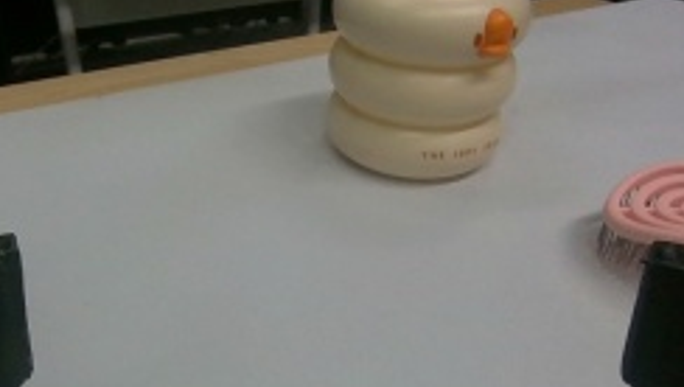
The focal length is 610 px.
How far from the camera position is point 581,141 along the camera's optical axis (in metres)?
0.407

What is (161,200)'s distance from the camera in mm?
318

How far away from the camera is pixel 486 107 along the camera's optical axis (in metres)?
0.331

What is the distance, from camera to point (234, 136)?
15.08 inches

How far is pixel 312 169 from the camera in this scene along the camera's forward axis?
35.4 centimetres

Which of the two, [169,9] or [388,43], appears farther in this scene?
[169,9]

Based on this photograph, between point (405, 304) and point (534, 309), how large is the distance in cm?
5.5

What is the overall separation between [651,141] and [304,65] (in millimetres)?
247

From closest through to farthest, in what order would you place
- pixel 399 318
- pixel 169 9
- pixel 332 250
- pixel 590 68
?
1. pixel 399 318
2. pixel 332 250
3. pixel 590 68
4. pixel 169 9

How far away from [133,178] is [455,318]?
0.625 ft

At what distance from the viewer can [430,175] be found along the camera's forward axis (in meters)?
0.339

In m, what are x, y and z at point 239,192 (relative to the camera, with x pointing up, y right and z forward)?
(0.001, -0.056, 0.330)

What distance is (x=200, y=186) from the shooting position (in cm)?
33.1

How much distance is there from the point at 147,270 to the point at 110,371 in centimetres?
6.0

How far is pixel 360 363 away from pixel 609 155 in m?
0.237

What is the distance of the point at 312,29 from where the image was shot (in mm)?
1910

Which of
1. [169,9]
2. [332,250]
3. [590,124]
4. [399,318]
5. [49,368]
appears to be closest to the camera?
[49,368]

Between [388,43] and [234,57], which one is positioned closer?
[388,43]

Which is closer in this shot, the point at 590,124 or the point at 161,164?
the point at 161,164

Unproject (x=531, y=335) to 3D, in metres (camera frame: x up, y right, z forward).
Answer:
(-0.059, 0.077, 0.257)

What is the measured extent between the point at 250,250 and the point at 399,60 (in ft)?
0.390

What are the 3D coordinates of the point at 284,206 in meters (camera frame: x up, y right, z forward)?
(-0.007, -0.031, 0.321)

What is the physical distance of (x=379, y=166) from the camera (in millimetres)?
343
